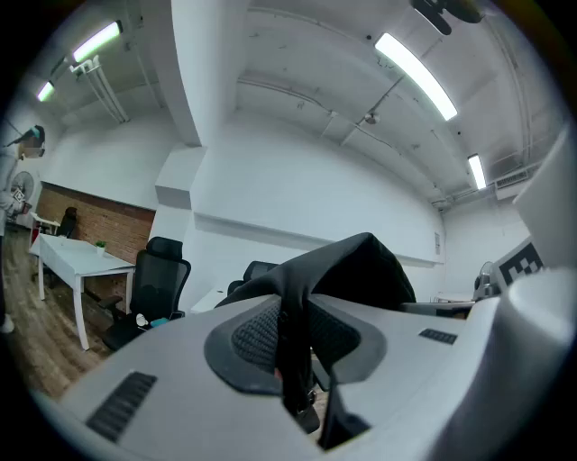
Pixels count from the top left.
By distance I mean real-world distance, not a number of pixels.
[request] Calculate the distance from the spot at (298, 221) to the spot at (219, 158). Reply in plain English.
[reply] Straight-line distance, the spot at (298, 221) to the spot at (219, 158): 1.09 m.
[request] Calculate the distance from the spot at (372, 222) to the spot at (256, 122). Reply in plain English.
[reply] Straight-line distance, the spot at (372, 222) to the spot at (256, 122): 2.09 m.
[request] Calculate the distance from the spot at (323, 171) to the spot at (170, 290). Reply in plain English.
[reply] Straight-line distance, the spot at (323, 171) to the spot at (170, 290): 2.00 m.
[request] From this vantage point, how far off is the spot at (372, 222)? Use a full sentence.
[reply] In camera coordinates, the spot at (372, 222) has a depth of 1.72 m.
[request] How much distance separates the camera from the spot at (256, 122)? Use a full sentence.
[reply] The distance from the camera to the spot at (256, 122) is 1.50 m.
